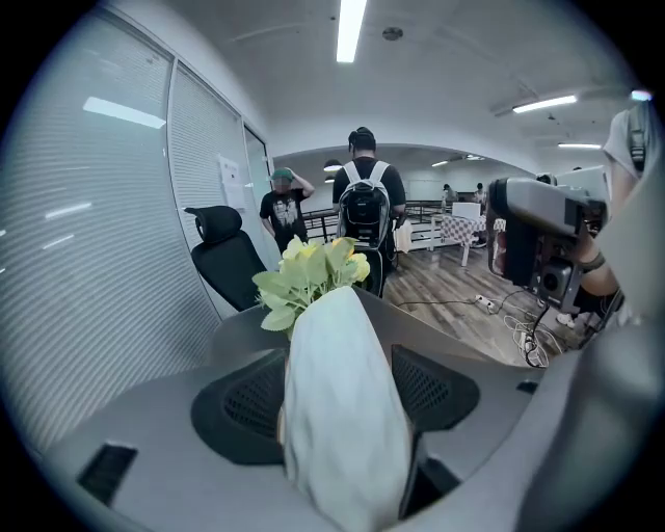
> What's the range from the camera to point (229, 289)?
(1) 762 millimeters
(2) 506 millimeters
(2)
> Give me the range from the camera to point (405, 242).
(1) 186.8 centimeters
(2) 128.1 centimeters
(1)
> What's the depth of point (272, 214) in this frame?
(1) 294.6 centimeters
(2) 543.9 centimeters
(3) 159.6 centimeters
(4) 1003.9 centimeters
(3)
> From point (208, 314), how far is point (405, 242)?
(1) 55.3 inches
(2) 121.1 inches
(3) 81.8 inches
(3)
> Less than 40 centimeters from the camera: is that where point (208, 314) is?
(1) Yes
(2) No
(2)
